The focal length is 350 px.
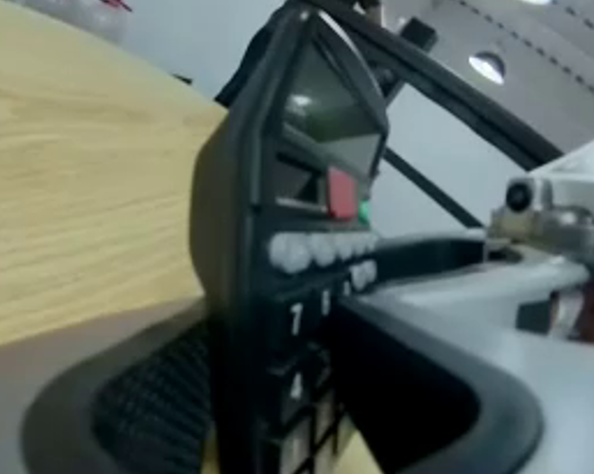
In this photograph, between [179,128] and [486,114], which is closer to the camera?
[179,128]

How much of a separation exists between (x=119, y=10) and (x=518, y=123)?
1.673 metres

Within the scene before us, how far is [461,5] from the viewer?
4.079 m

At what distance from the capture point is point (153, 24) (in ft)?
5.354

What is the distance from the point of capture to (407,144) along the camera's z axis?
4.753m

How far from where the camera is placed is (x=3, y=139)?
0.447 feet

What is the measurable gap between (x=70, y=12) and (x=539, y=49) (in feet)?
17.921

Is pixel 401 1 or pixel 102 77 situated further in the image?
pixel 401 1

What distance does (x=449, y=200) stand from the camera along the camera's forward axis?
73.0cm

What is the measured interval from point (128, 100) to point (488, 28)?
550.4 centimetres

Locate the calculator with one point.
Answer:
(290, 271)

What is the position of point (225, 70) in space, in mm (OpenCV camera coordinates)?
(-545, -1253, 2398)

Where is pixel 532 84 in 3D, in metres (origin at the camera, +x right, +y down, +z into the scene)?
(3.377, -1.917, 4.112)

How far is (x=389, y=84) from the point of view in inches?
59.09

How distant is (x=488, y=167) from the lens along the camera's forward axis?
443.3 centimetres

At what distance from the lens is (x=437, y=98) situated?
67.7 cm

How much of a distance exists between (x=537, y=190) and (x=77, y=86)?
1.048 feet

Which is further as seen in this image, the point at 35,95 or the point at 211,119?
the point at 211,119
